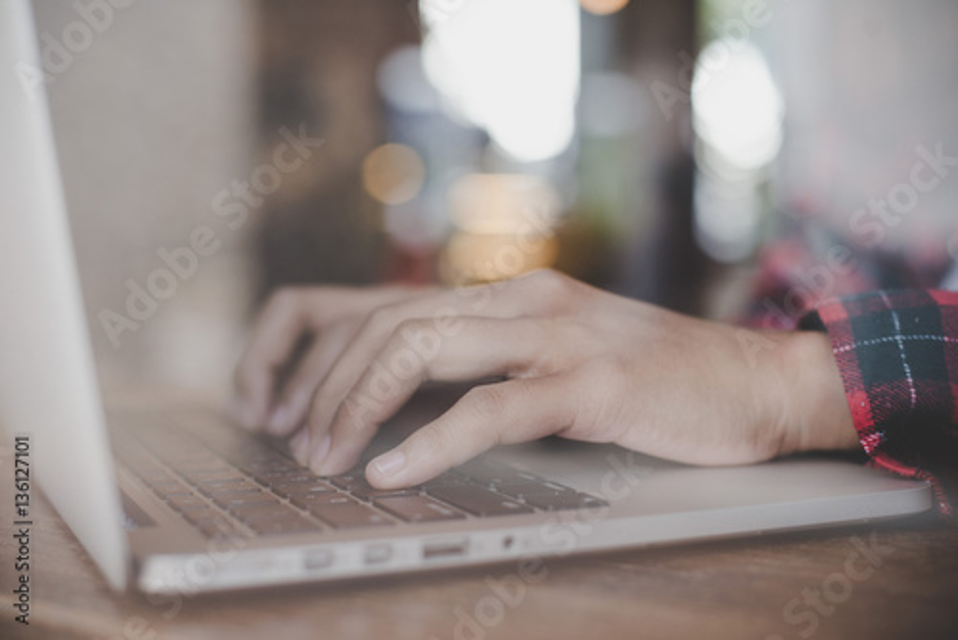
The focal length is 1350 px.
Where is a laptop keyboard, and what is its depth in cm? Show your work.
Pixel: (309, 501)
Edge pixels: (117, 455), (604, 504)
Size in the image = √((604 - 117)² + (504 - 455)²) = 489 px
Physical size ≈ 14.5 cm
Depth = focal length · physical size / size in the image = 1350 · 14.5 / 489 = 40.0 cm
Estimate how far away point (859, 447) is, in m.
0.459
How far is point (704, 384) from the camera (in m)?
0.451
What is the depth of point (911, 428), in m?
0.446
